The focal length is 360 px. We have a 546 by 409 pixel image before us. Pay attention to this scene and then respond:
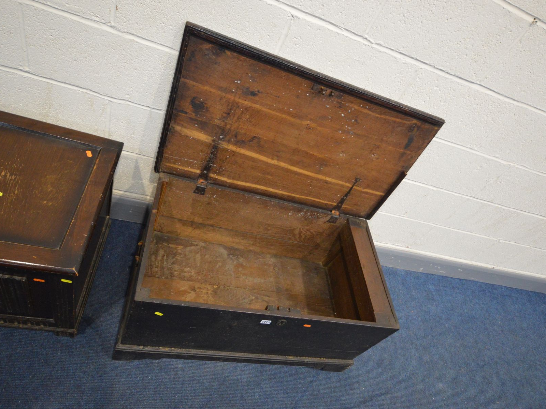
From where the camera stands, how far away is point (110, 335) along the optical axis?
1.33m

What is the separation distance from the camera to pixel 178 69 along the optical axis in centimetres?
105

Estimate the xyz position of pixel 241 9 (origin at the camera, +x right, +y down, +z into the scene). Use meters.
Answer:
(-0.09, -0.57, 1.06)

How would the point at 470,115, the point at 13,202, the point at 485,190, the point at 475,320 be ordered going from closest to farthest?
the point at 13,202 < the point at 470,115 < the point at 485,190 < the point at 475,320

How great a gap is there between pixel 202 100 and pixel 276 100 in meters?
0.23

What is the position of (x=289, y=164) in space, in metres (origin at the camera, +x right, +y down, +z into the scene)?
(0.06, -0.15, 1.33)

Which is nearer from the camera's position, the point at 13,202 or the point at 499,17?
the point at 13,202

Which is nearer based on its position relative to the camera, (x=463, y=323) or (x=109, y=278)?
(x=109, y=278)

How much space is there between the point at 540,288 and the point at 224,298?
7.07 ft

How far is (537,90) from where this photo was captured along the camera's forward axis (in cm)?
135

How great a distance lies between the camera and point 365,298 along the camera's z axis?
1328mm

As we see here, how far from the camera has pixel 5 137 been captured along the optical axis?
1.11 metres

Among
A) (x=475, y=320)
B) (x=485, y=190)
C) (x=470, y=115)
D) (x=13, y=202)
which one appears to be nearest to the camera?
(x=13, y=202)

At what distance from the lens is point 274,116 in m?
1.19

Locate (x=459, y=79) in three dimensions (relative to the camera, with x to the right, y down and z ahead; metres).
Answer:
(0.66, -0.44, 1.28)

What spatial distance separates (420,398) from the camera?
160cm

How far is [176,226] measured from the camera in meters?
1.50

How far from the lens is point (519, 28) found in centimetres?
119

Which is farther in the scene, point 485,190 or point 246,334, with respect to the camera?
point 485,190

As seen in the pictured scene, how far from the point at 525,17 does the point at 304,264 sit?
1208mm

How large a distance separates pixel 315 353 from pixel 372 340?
0.23 metres

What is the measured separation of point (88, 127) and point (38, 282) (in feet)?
1.93

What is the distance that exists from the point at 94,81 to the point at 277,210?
31.3 inches
